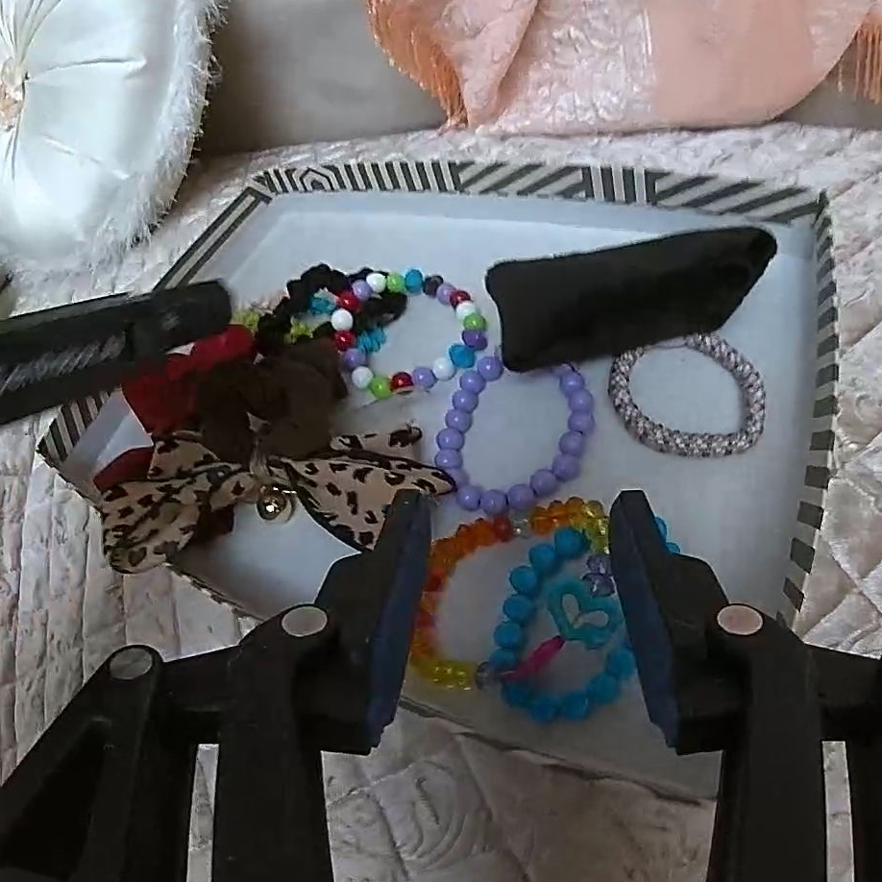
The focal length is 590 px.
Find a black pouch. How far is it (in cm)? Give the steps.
Pixel: (576, 306)
Edge pixels: (499, 319), (761, 274)
Apparent span = sqrt((761 - 499)^2 + (319 - 274)^2) = 266 px
Real span ≈ 10.0 cm
Distance = focal length * real span / apparent span = 590 * 10.0 / 266 = 22.2 cm
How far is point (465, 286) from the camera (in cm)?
28.0
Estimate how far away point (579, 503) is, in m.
0.189
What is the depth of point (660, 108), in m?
0.334
